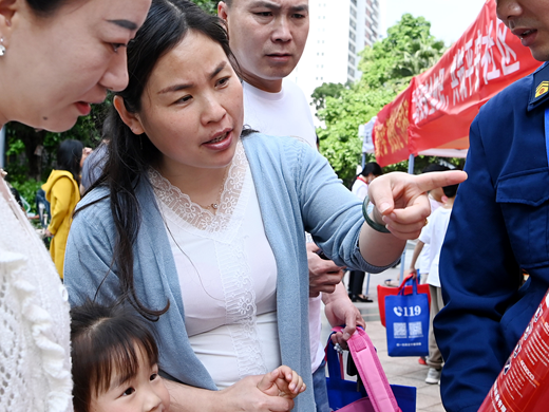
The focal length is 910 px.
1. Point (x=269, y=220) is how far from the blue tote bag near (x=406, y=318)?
238 centimeters
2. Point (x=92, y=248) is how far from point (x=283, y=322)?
26 centimeters
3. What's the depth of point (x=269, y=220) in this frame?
123 centimeters
